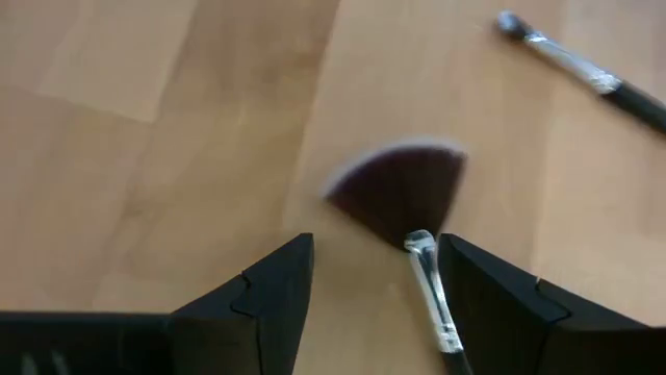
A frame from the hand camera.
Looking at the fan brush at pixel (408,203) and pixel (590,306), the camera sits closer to pixel (590,306).
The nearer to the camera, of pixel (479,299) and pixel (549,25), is pixel (479,299).
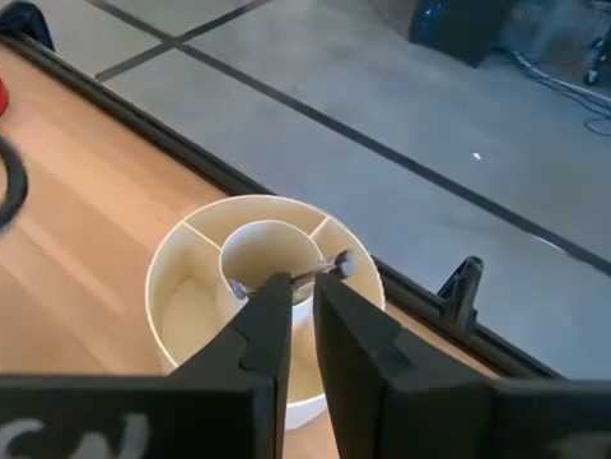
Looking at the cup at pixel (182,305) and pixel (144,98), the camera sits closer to the cup at pixel (182,305).
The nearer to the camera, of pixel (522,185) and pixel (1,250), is pixel (1,250).
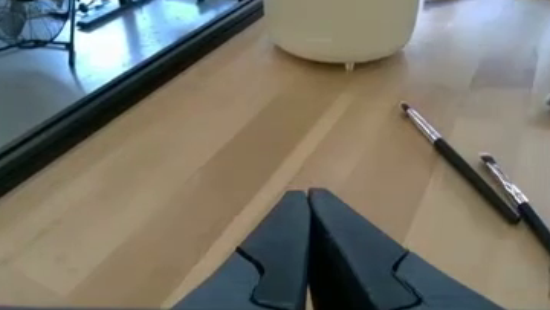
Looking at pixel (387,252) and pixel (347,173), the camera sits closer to pixel (387,252).
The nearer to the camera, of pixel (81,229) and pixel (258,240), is pixel (258,240).
